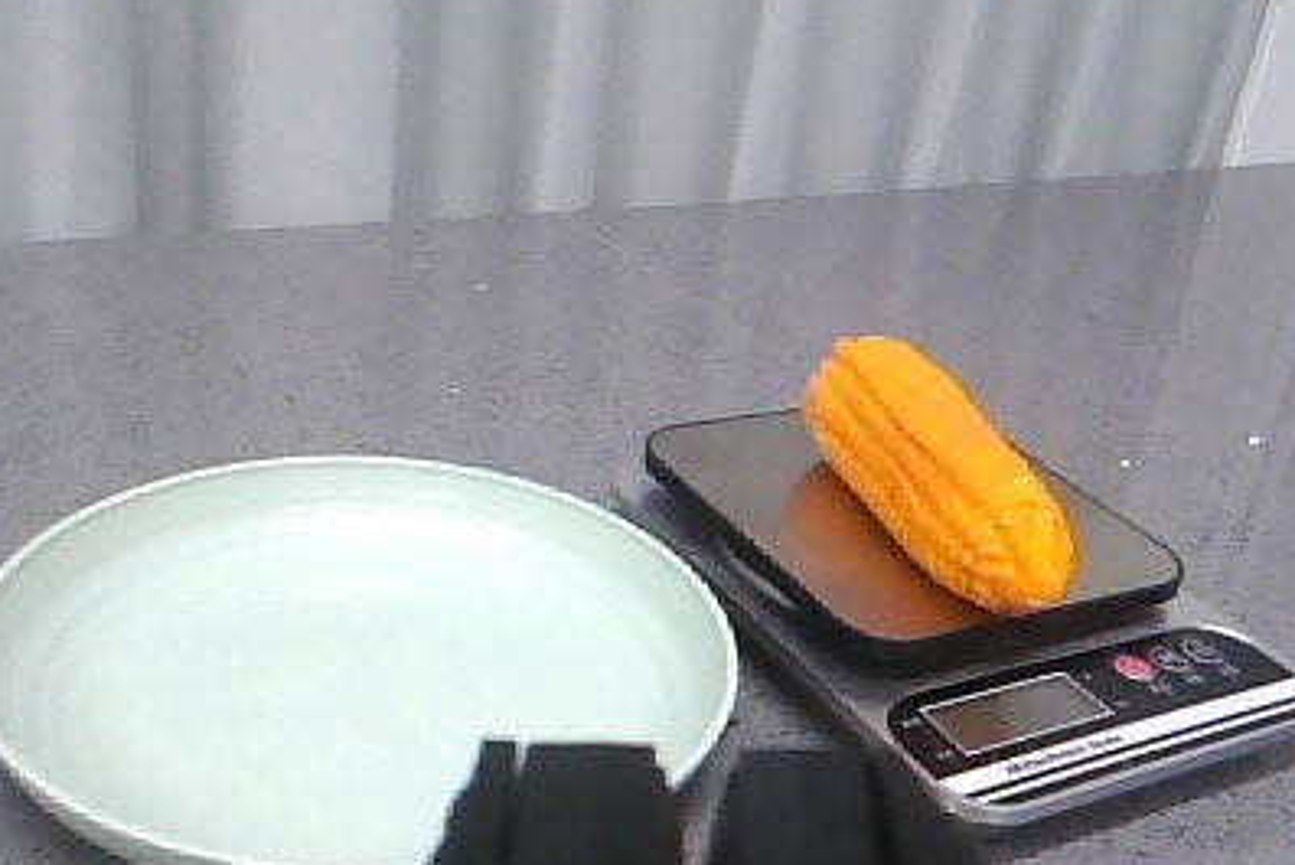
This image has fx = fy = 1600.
Measured across, the corn at pixel (901, 429) comes to 4.5 cm.
The corn at pixel (901, 429) appears at a camera distance of 49.2 cm.
